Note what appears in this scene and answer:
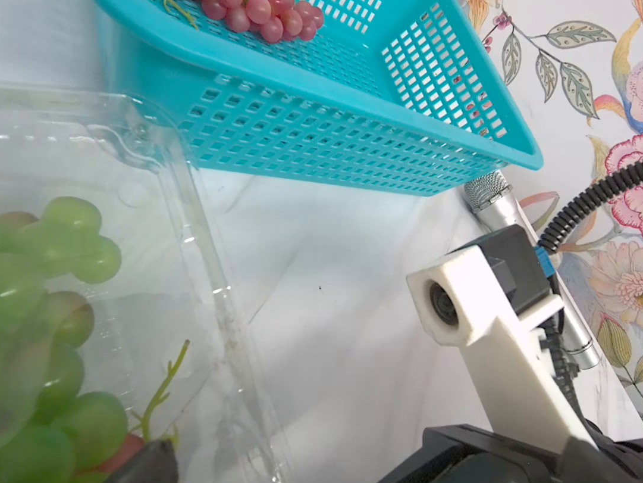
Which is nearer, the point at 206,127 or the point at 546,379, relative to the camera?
the point at 546,379

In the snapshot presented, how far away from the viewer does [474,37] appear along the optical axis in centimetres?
38.6

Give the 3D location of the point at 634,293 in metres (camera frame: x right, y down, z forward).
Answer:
(0.433, 0.067, 0.502)

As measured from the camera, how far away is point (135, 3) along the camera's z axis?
0.131 meters

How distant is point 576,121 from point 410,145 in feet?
1.396

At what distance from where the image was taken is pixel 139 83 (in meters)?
0.170

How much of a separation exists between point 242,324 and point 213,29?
8.58 inches

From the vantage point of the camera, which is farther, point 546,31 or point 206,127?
point 546,31

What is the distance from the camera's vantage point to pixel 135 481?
0.283 feet

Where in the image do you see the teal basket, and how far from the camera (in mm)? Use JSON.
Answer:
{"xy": [335, 125], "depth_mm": 217}

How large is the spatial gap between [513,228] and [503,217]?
0.998 ft

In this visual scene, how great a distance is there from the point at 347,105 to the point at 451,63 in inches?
11.04

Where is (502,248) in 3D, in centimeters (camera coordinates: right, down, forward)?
(6.4, 0.2, 13.4)

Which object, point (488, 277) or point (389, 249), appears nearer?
point (488, 277)

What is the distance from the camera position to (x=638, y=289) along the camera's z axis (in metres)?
0.499

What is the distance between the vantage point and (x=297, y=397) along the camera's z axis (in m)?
0.218

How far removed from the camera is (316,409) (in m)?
0.220

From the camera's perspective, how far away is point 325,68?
38.6 centimetres
